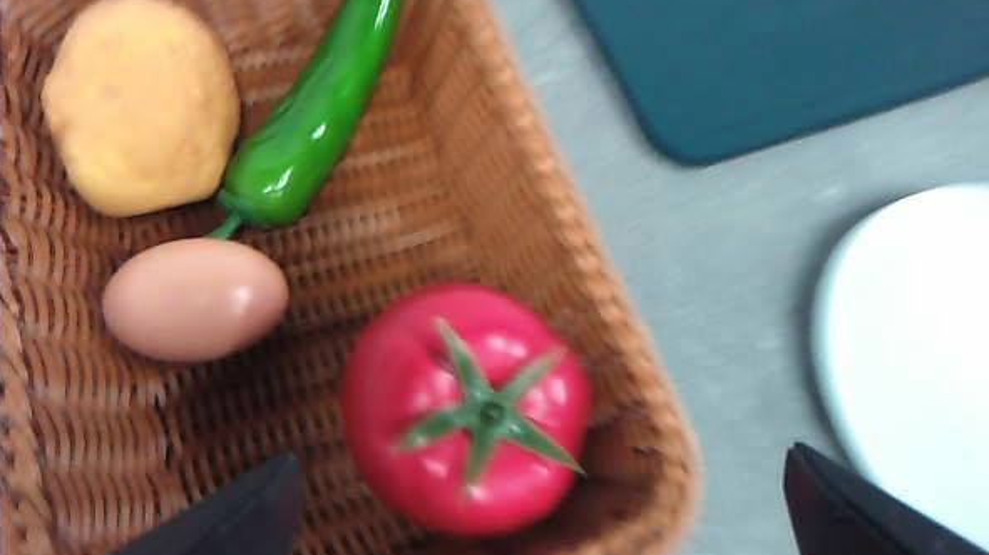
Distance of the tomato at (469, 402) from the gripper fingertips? roughly 0.105 m
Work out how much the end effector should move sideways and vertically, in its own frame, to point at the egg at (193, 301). Aligning the claw with the egg at (193, 301) in the gripper's own frame takes 0.120 m to the left and 0.024 m down.
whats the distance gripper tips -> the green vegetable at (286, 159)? I estimate 0.210 m.
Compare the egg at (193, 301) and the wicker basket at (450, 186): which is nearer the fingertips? The egg is the nearer one.
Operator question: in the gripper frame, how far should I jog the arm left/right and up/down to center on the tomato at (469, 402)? Go 0.024 m to the left and 0.040 m down.
